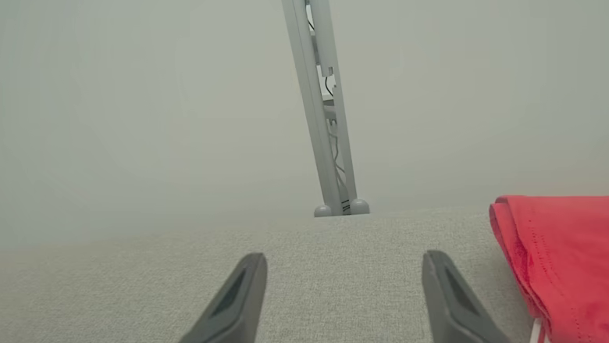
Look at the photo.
> What distance separates the surface at (432, 64) from the camera? Use m.
Approx. 0.64 m.
> How far is it from the surface at (506, 278) over to the surface at (65, 70)? Use m.
Approx. 0.80 m.
> From where the camera stands, is the surface at (506, 278) or the surface at (65, 70) closer?
The surface at (506, 278).
> Of the surface at (596, 179) and the surface at (285, 331), which is a longer way from the camera?
The surface at (596, 179).
> From the surface at (596, 179), how far is the surface at (432, 64)? Use m.
Approx. 0.37 m.
> Guess how far the surface at (397, 245) is from the lens. Use m.
Approx. 0.36 m.
> Find out if the surface at (232, 201) is farther than 2 m from the camera
No.
